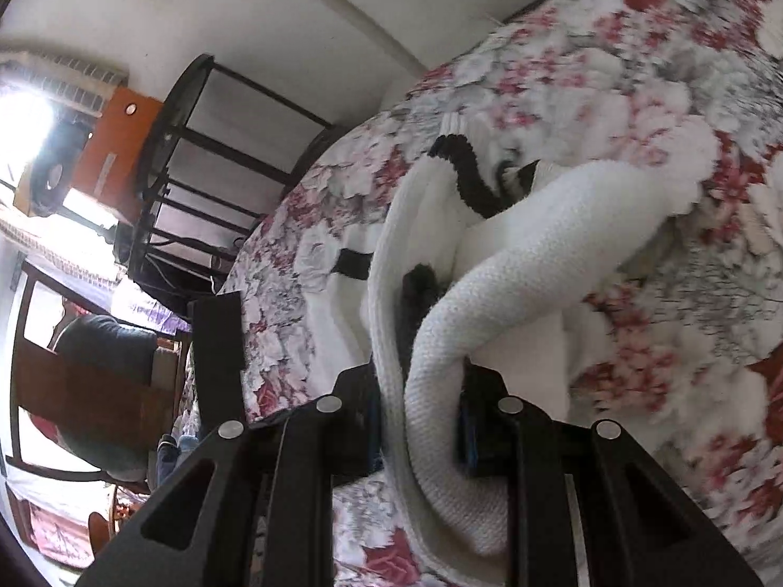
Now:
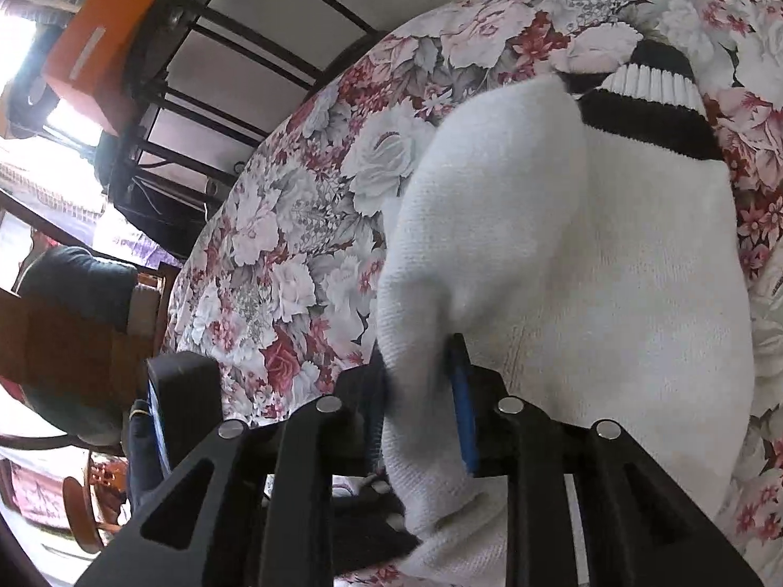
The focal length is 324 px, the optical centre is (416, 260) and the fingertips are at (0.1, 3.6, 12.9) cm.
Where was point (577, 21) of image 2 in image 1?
[420, 147]
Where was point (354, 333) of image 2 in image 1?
[303, 375]
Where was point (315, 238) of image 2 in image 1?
[282, 315]
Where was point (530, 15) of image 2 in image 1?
[390, 147]
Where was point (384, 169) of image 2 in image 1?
[315, 269]
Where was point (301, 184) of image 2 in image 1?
[270, 277]
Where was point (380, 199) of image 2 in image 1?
[315, 289]
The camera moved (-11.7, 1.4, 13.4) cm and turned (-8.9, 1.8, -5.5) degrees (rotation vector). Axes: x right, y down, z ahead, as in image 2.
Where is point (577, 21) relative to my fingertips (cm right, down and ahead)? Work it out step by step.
Match in image 1: (420, 147)
Lens distortion: too large to triangulate
Depth ≈ 17.1 cm
Right of the camera ≈ 12.1 cm
Down from the camera ≈ -17.9 cm
Offset = (right, down, depth) − fingertips = (12.1, -17.9, 17.1) − (0.1, 3.6, 12.9) = (12.0, -21.5, 4.2) cm
Between the fingers? no
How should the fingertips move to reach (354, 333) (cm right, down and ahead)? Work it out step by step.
Match in image 1: (303, 375)
Lens distortion: too large to triangulate
Depth ≈ 25.2 cm
Right of the camera ≈ -4.9 cm
Down from the camera ≈ 5.9 cm
Offset = (right, down, depth) − fingertips = (-4.9, 5.9, 25.2) − (0.1, 3.6, 12.9) = (-5.0, 2.3, 12.3) cm
Between the fingers? no
